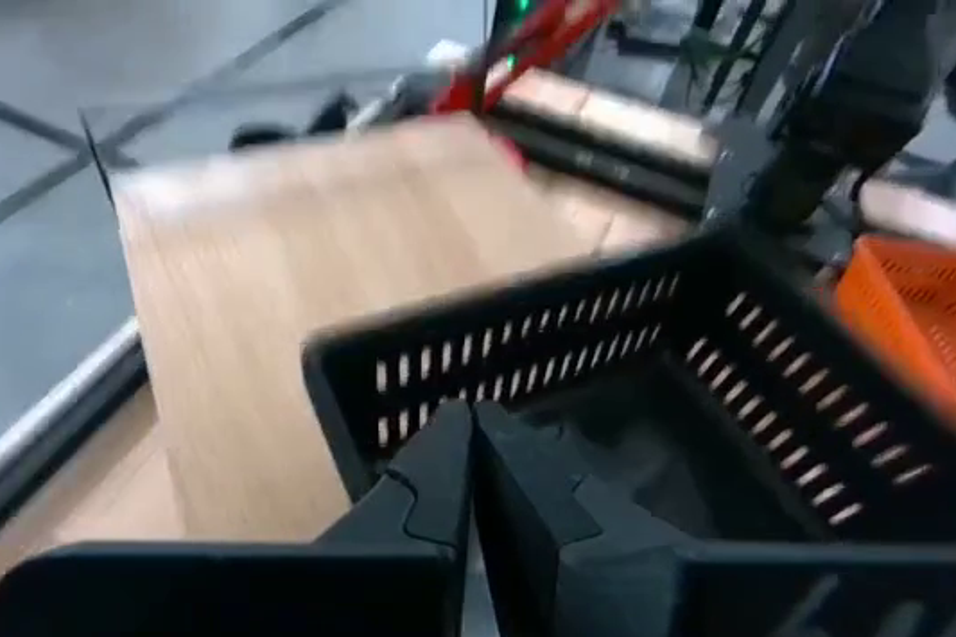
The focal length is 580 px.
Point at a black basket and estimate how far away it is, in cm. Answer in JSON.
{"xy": [682, 331], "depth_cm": 21.6}
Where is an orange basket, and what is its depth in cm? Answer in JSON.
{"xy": [917, 287], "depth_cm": 47.2}
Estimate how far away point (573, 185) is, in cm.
55.2
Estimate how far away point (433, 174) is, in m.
0.297
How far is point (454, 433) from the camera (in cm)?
8.6
